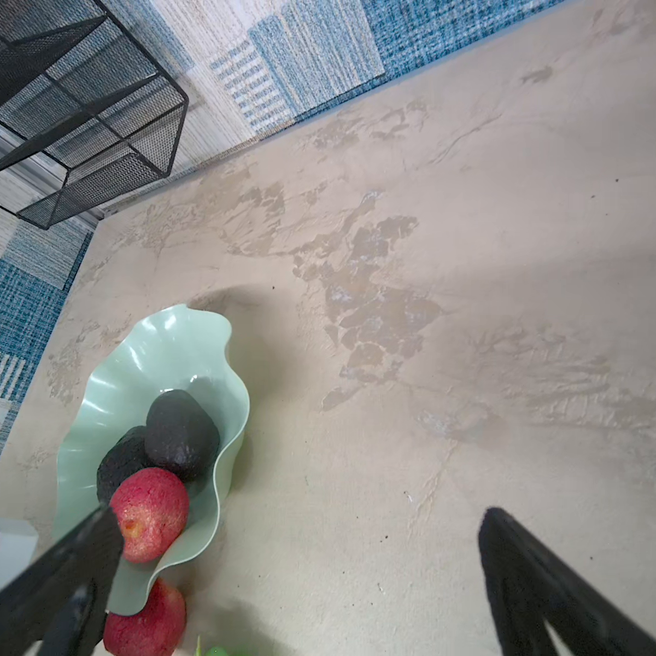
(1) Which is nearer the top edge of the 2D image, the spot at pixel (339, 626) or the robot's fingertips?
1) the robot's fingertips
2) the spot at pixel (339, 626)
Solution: 1) the robot's fingertips
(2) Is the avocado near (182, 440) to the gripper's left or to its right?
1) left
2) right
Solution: 1) left
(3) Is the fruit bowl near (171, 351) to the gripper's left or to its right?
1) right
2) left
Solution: 2) left
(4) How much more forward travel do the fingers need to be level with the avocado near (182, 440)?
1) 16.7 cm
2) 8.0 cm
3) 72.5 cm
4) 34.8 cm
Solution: 1) 16.7 cm
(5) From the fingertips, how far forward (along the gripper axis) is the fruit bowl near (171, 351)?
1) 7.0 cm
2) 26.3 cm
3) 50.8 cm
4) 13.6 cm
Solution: 2) 26.3 cm
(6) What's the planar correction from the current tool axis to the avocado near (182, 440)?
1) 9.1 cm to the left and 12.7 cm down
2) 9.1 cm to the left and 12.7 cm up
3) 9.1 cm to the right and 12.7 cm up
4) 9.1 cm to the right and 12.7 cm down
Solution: 1) 9.1 cm to the left and 12.7 cm down
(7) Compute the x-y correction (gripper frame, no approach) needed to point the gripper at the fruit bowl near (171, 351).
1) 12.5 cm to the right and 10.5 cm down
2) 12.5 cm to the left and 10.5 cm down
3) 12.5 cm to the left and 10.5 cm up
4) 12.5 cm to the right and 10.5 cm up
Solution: 2) 12.5 cm to the left and 10.5 cm down
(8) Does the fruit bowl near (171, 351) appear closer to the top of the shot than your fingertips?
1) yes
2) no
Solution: 1) yes
